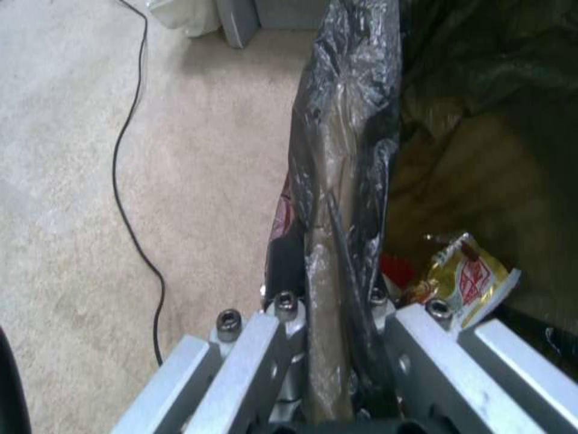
Camera distance of point <75, 96>?
Options: 0.811 m | 0.403 m
Answer: 0.811 m
Tell me how far into the scene point <109, 275> sits, measured from the camera.
Options: 0.565 m | 0.963 m | 0.194 m | 0.331 m
Answer: 0.565 m
Tell me how far into the scene point <46, 286> sits, measured from the camera.
Options: 0.832 m | 0.264 m | 0.567 m | 0.387 m
Answer: 0.567 m
I need to know which is nearer the camera, point <232, 79> or point <114, 346>.
Options: point <232, 79> | point <114, 346>
Answer: point <114, 346>
In this picture, how far from the camera is point <31, 278>?
Options: 0.578 m | 0.341 m
Answer: 0.578 m
In this picture, how far from the camera is point <133, 125>?
Options: 0.731 m | 0.452 m
Answer: 0.731 m
How far do you reckon point <75, 96> is from point <133, 125>?
Options: 0.239 m | 0.057 m | 0.116 m | 0.028 m
Answer: 0.239 m
How long would a straight line from point <232, 79> to point <109, 275> be?
Options: 0.453 m | 0.282 m
Answer: 0.453 m
